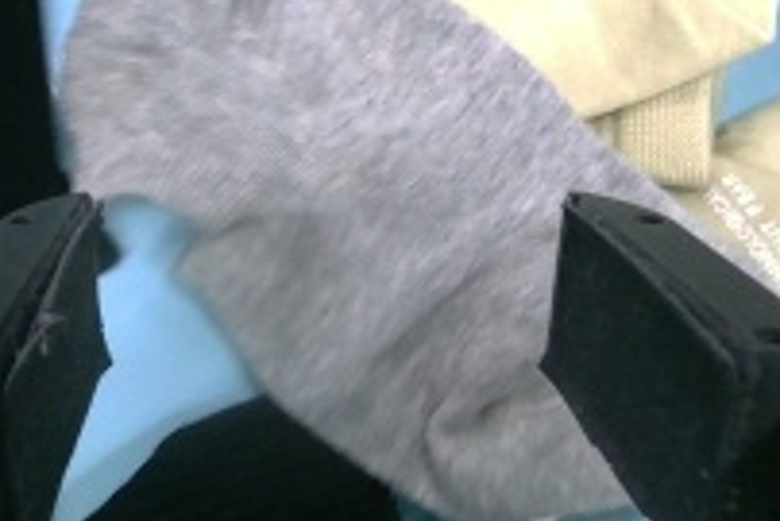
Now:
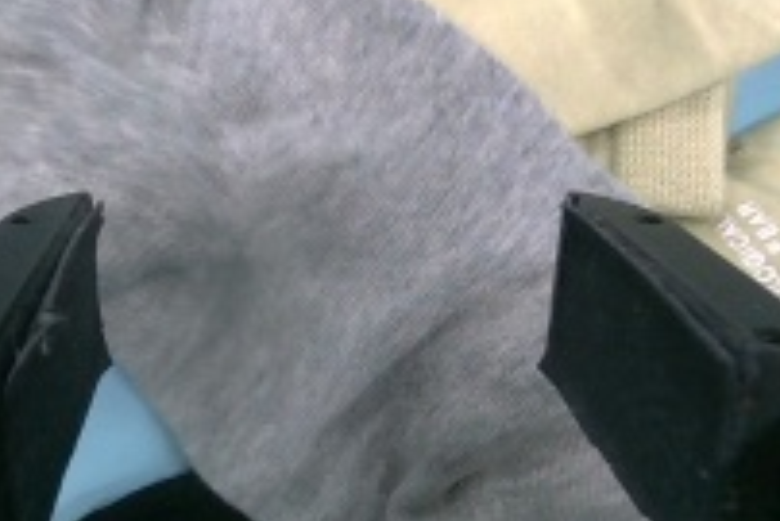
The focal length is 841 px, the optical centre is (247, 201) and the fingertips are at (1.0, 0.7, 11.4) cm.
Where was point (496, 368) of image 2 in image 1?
[519, 307]
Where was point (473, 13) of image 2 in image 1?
[499, 16]
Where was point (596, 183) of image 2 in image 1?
[602, 157]
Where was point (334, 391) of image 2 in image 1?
[384, 325]
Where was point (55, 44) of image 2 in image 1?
[162, 37]
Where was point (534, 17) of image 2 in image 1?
[550, 19]
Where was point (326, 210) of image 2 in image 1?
[380, 173]
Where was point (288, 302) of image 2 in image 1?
[348, 250]
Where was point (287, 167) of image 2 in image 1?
[348, 139]
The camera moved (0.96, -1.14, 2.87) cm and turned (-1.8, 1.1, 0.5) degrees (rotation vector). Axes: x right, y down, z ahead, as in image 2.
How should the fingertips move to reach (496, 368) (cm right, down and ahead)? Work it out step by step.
Same point in image 1: (519, 307)
Lens distortion: small
Without the rotation = (519, 307) rotated by (1.8, -1.1, -0.5) degrees = (501, 277)
Parallax in y = 277 - 368 = -91 px
Pixels from centre = 277 - 201 = 76 px
Depth = (focal length * move down - pixels from centre * move ahead) / parallax = (841 * (-1.14) - 76 * 2.87) / (-91) = (-958.74 - 218.12) / (-91) = -1176.86 / (-91) = 12.9 cm
Right of the camera = (x - centre x) * depth / focal length = (496 - 247) * 12.9 / 841 = 3.8 cm
Down from the camera = (y - centre y) * depth / focal length = (368 - 201) * 12.9 / 841 = 2.6 cm
Offset = (right, down, depth) - fingertips = (3.8, 2.6, 12.9) - (1.0, 0.7, 11.4) = (2.8, 1.9, 1.5) cm
Between the fingers? no
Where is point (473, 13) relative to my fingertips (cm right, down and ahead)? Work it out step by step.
Same point in image 1: (499, 16)
Lens distortion: small
Without the rotation = (499, 16) rotated by (1.8, -1.1, -0.5) degrees = (482, -13)
Parallax in y = -13 - 13 = -26 px
Pixels from centre = -13 - 201 = -214 px
Depth = (focal length * move down - pixels from centre * move ahead) / parallax = (841 * (-1.14) - (-214) * 2.87) / (-26) = (-958.74 - (-614.18)) / (-26) = -344.56 / (-26) = 13.3 cm
Right of the camera = (x - centre x) * depth / focal length = (473 - 247) * 13.3 / 841 = 3.6 cm
Down from the camera = (y - centre y) * depth / focal length = (13 - 201) * 13.3 / 841 = -3.0 cm
Offset = (right, down, depth) - fingertips = (3.6, -3.0, 13.3) - (1.0, 0.7, 11.4) = (2.6, -3.7, 1.9) cm
Between the fingers? no
